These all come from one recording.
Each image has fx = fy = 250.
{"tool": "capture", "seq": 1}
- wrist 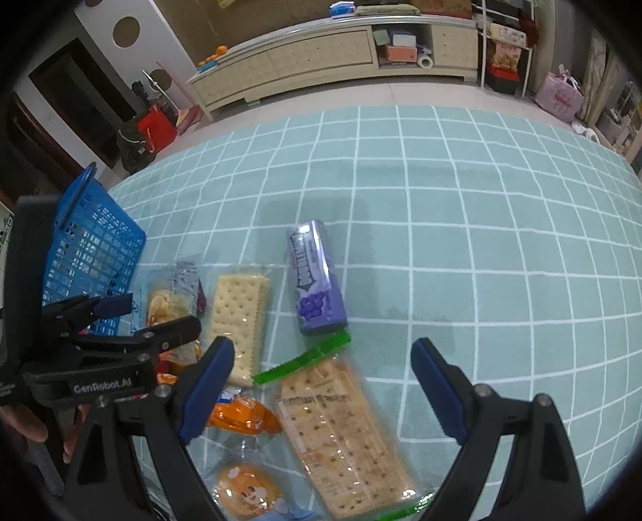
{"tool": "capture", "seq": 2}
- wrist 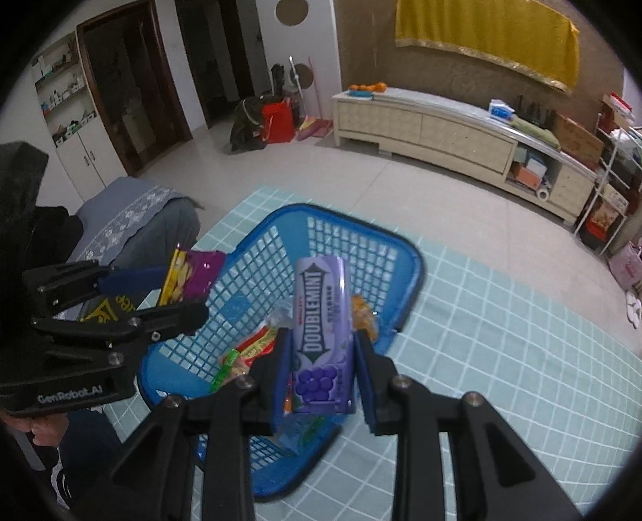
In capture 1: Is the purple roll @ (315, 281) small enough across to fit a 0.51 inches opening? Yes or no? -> no
